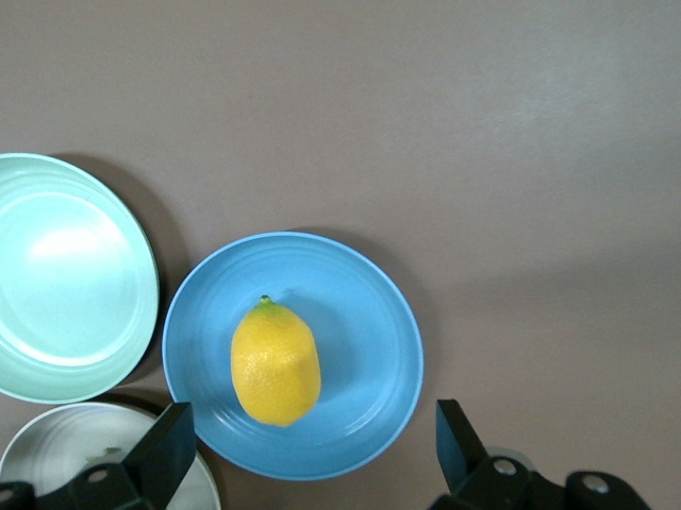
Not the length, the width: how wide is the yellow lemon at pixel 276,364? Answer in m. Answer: Close to 0.059 metres.
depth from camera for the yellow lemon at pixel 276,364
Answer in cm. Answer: 26.7 centimetres or so.
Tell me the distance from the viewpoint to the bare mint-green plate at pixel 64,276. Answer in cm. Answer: Around 32.2 centimetres.
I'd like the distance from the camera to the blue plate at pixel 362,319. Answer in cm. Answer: It's 31.0 centimetres away.
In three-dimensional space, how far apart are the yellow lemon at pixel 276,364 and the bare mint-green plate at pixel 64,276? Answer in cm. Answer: Roughly 19.2 centimetres.
